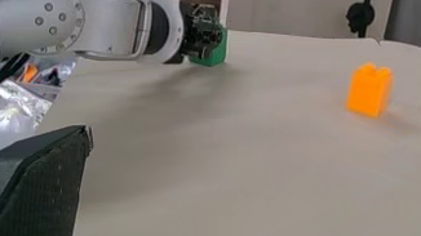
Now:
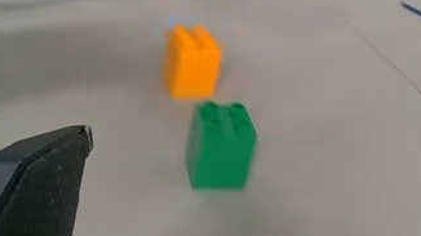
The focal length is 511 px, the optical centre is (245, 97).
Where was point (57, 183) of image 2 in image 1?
on the gripper
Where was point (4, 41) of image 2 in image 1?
hidden
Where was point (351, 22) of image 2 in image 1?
out of view
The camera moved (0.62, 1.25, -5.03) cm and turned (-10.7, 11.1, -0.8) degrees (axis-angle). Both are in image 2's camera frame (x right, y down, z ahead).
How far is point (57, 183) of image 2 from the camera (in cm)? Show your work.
Match in image 1: it moves with the camera, so can't triangulate
Estimated depth ~ 8.6 cm
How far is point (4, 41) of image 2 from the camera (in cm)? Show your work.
Match in image 1: hidden, so can't triangulate
Estimated depth ~ 38.9 cm
